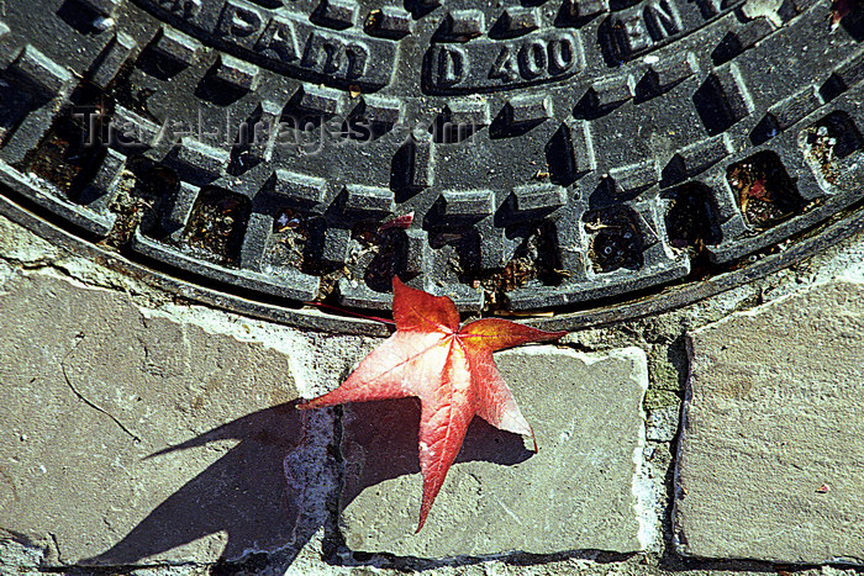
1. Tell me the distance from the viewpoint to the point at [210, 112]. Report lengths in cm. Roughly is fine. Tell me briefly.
Looks like 34 centimeters.
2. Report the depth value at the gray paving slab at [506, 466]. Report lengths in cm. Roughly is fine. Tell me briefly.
Close to 37 centimeters.
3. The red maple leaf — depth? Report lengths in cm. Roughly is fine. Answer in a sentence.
I'd say 34 centimeters.
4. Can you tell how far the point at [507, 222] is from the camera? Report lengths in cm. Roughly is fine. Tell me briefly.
About 36 centimeters.
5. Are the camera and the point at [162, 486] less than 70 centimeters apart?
Yep.
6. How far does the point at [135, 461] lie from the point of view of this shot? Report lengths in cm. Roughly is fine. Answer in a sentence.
Its depth is about 36 centimeters.
